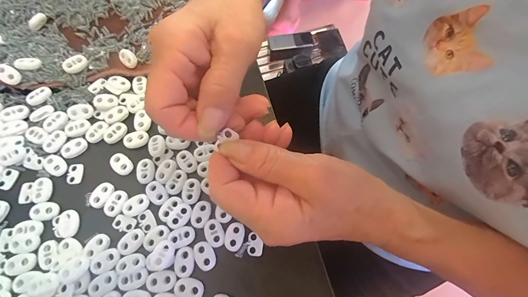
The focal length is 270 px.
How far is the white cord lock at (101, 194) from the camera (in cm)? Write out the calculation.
Edge pixels: (109, 183), (92, 207)
Physical size ≈ 2.6 cm
Size in the image = √((109 − 92)² + (207 − 183)²) = 29 px
Depth = focal length × physical size ÷ size in the image = 270 × 2.6 ÷ 29 = 24.2 cm
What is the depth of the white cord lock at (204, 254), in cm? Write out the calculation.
Edge pixels: (204, 241), (204, 271)
Physical size ≈ 2.4 cm
Size in the image = 271 − 241 = 30 px
Depth = focal length × physical size ÷ size in the image = 270 × 2.4 ÷ 30 = 21.6 cm
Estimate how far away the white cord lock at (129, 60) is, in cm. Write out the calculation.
Edge pixels: (120, 50), (136, 66)
Physical size ≈ 2.3 cm
Size in the image = √((136 − 120)² + (66 − 50)²) = 23 px
Depth = focal length × physical size ÷ size in the image = 270 × 2.3 ÷ 23 = 27.0 cm
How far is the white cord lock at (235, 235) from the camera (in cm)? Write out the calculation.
Edge pixels: (238, 222), (230, 251)
Physical size ≈ 2.5 cm
Size in the image = √((238 − 230)² + (251 − 222)²) = 30 px
Depth = focal length × physical size ÷ size in the image = 270 × 2.5 ÷ 30 = 22.5 cm
